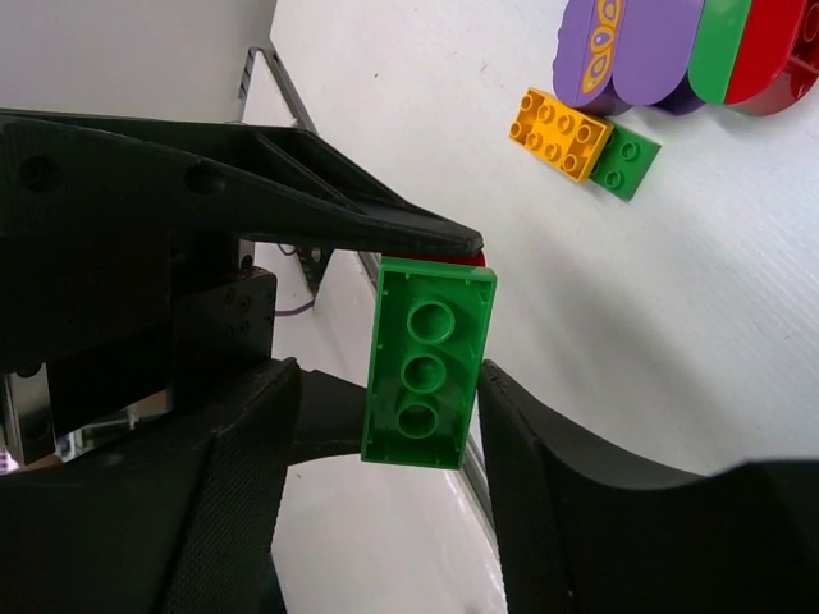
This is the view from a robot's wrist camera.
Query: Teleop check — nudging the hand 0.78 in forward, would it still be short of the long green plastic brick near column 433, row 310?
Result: No.
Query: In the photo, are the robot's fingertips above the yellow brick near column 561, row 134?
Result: No.
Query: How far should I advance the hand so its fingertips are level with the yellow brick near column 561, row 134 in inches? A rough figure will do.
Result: ~7 in.
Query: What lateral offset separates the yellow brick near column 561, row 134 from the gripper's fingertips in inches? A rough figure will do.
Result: 4 in right.
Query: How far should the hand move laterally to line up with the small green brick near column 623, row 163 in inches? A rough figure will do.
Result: 5 in right.
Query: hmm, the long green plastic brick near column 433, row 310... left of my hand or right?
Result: Right.
